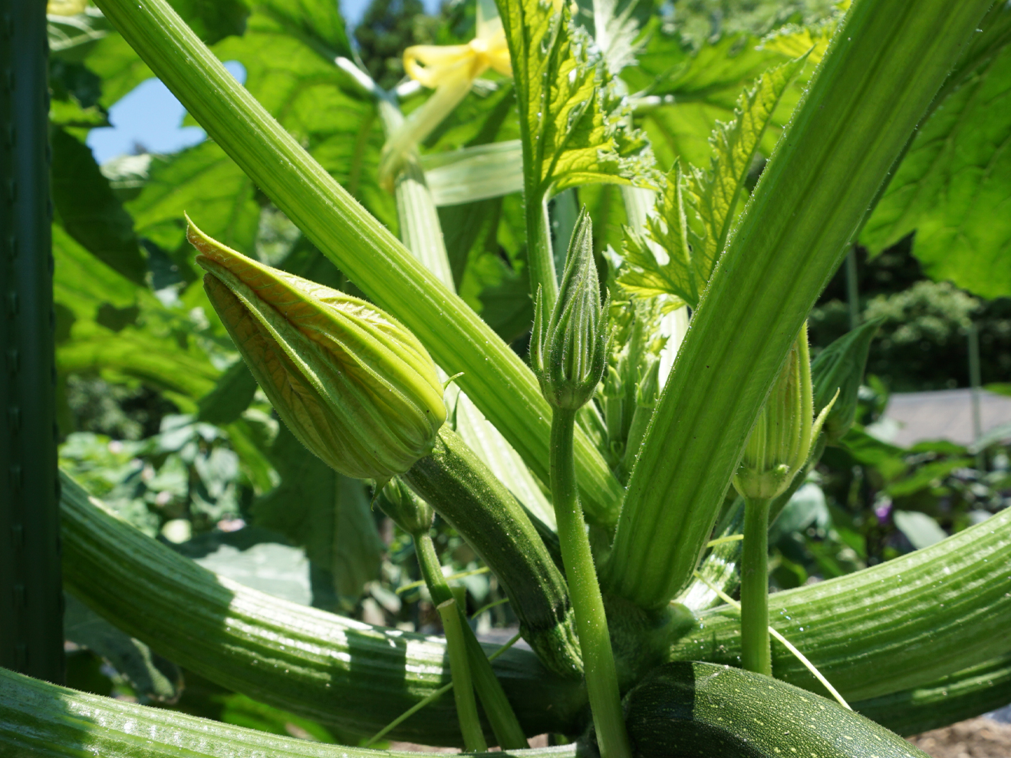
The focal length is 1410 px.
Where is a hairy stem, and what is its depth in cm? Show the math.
Location: (472, 654)
Opposite edges: (416, 535), (515, 746)
Apparent size = sqrt((515 - 416)**2 + (746 - 535)**2) = 233 px
Actual size ~ 7.2 cm
Distance = focal length * actual size / apparent size = 1410 * 7.2 / 233 = 43.6 cm
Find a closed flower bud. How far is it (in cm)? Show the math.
Location: (327, 365)
Opposite edges: (188, 235), (426, 453)
Apparent size = sqrt((426 - 188)**2 + (453 - 235)**2) = 323 px
Actual size ~ 8.4 cm
Distance = focal length * actual size / apparent size = 1410 * 8.4 / 323 = 36.7 cm
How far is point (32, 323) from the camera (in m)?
0.425
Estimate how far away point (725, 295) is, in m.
0.370
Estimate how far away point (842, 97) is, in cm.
34.7
